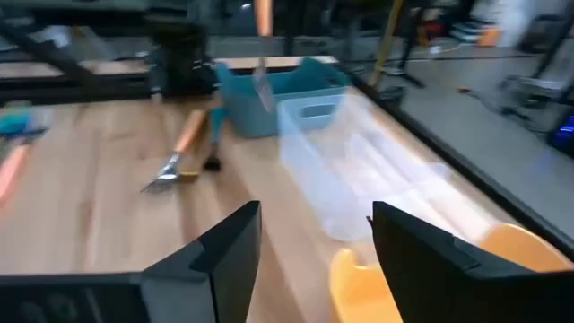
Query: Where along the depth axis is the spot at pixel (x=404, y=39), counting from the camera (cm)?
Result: 360 centimeters
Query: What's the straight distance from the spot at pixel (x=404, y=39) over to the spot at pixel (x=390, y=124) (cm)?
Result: 358 centimeters
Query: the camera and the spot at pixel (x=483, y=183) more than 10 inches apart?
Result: yes
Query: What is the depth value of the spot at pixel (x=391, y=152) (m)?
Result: 0.48 meters
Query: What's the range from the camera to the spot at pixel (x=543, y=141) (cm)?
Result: 244 centimeters
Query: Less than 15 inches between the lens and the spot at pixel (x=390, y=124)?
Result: no
